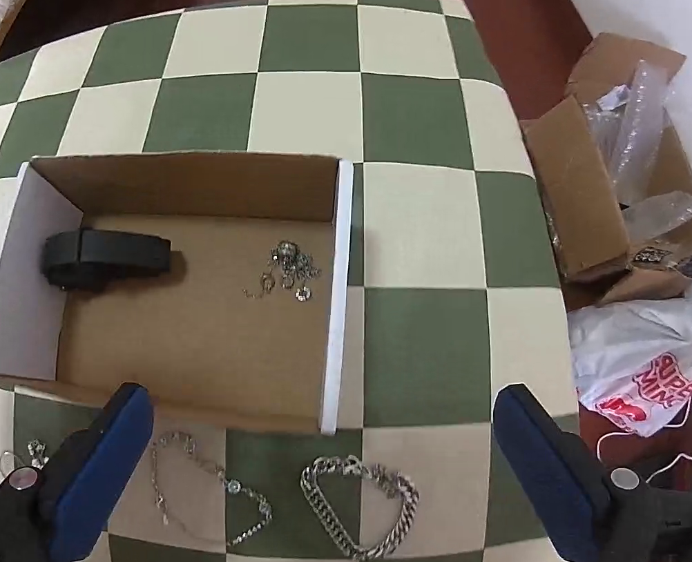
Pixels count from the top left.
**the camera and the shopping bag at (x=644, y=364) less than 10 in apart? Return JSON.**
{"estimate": false}

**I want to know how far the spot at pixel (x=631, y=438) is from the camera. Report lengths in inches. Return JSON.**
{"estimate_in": 26.2}

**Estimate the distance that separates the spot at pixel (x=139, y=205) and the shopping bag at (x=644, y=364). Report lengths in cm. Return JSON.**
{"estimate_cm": 69.3}

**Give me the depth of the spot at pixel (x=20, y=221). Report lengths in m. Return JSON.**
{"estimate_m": 0.183}

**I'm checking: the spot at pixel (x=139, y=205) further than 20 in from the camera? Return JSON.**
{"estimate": false}

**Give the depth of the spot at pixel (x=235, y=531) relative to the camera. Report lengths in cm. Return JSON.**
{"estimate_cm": 21.1}

